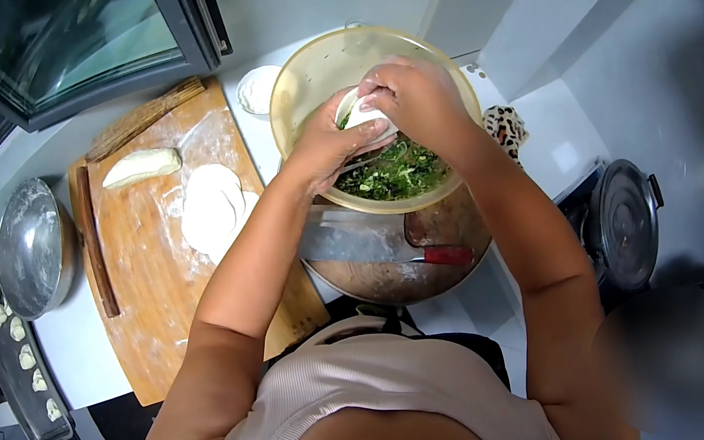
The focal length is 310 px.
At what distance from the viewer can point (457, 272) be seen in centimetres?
53.3

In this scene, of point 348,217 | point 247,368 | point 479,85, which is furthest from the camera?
point 479,85

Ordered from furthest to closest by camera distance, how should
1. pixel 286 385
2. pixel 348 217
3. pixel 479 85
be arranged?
pixel 479 85, pixel 348 217, pixel 286 385

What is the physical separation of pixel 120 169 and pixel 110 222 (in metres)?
0.13

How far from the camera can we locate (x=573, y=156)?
1.87 m

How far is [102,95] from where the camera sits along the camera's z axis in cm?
51.3

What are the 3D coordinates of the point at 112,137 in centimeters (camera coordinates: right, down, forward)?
(-56.3, -18.4, 54.8)

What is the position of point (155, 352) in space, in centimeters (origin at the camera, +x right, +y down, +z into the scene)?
(-41.0, 28.5, 51.2)

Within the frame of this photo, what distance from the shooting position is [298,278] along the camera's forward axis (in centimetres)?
57.4

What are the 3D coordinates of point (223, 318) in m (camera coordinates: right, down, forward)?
(-0.139, 0.109, 0.307)

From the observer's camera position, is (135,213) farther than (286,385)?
Yes

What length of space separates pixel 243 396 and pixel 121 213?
1.839 feet

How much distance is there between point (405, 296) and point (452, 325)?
981mm

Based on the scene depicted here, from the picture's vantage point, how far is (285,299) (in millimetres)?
562

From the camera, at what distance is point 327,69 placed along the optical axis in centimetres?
65.0

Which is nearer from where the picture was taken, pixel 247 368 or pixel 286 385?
pixel 286 385

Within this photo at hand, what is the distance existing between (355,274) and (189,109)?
1.761 ft

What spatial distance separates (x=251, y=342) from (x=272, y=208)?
0.503ft

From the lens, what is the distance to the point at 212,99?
636 mm

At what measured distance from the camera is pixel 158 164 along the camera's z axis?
1.825ft

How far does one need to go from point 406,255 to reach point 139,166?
57.5cm

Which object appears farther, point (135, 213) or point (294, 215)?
point (135, 213)

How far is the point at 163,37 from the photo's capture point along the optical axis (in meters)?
0.59
